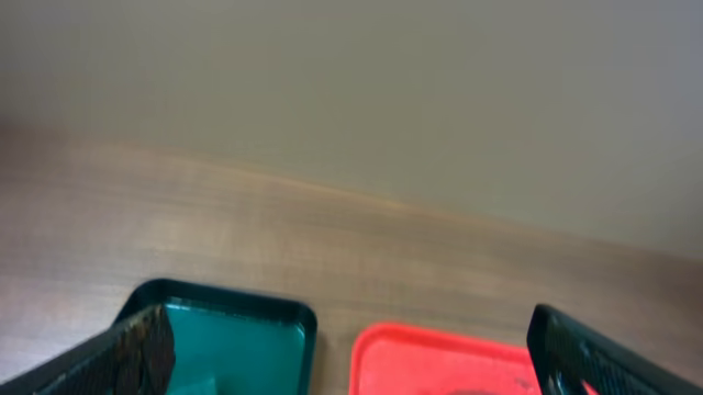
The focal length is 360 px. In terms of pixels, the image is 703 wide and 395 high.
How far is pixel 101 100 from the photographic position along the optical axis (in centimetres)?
51.8

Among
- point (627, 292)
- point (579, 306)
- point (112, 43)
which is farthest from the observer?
point (627, 292)

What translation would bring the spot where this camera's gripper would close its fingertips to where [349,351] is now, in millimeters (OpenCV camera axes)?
(-2, 134, 295)

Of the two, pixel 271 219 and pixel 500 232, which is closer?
pixel 271 219

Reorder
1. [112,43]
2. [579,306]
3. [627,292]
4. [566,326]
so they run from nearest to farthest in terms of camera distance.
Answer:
[566,326] → [112,43] → [579,306] → [627,292]

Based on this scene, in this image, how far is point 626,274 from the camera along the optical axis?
1.971ft

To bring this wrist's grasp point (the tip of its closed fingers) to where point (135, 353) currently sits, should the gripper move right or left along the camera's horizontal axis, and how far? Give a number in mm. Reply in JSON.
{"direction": "left", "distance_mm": 48}

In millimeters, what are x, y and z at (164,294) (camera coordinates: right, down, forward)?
(-201, 103, 378)

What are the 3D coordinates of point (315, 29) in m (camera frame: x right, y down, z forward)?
(-0.047, -0.214, 0.449)

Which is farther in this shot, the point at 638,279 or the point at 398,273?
the point at 638,279

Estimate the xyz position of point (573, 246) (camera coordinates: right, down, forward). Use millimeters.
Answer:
(391, 85, 626)

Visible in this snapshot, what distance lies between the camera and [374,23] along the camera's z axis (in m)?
0.44

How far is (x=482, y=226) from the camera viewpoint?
0.61 metres

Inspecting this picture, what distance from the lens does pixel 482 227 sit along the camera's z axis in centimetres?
60.7

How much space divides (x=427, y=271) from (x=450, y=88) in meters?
0.26

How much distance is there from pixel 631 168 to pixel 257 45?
23.59 inches

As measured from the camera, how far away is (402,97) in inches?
19.77

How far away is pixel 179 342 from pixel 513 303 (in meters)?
0.42

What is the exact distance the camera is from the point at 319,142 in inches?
21.71

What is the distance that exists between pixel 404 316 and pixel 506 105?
325 mm

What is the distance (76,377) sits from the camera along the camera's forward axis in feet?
0.21

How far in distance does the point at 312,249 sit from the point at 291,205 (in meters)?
0.09

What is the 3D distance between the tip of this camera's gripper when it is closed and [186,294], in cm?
34.2

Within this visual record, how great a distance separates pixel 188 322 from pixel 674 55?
671mm

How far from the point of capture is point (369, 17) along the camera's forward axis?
0.44m

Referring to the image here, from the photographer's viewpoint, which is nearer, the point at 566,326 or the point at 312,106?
the point at 566,326

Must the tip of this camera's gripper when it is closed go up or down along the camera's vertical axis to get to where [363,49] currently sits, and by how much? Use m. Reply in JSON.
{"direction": "up", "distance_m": 0.227}
